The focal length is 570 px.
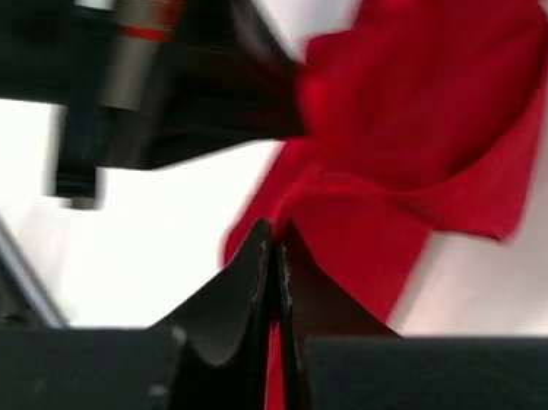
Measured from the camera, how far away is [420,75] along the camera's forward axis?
195mm

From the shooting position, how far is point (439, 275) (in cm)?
21.1

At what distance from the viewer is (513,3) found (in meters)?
0.18

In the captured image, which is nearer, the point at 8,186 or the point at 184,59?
the point at 184,59

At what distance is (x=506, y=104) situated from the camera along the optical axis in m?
0.18

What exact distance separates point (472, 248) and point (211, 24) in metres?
0.12

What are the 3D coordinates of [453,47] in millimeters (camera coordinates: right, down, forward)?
(61, -53, 188)

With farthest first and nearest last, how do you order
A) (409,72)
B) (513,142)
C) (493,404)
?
1. (409,72)
2. (513,142)
3. (493,404)

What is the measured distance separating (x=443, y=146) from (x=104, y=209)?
0.22 m

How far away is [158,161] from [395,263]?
0.09 m

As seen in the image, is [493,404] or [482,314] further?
[482,314]

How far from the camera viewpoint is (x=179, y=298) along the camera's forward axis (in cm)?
30.7

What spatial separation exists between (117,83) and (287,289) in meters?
0.07

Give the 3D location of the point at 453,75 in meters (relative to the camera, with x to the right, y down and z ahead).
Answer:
(0.060, -0.043, 0.187)

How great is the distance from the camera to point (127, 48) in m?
0.12

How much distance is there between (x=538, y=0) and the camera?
173 millimetres

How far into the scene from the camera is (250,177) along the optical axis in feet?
0.87

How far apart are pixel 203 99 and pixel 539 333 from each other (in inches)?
5.26

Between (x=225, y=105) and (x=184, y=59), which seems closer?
(x=184, y=59)

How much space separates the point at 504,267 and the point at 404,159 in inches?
1.98

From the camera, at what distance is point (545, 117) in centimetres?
17.7

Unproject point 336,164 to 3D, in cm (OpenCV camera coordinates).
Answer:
(2.3, -1.5, 21.1)

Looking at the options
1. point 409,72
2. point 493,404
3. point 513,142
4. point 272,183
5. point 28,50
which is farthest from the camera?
point 272,183
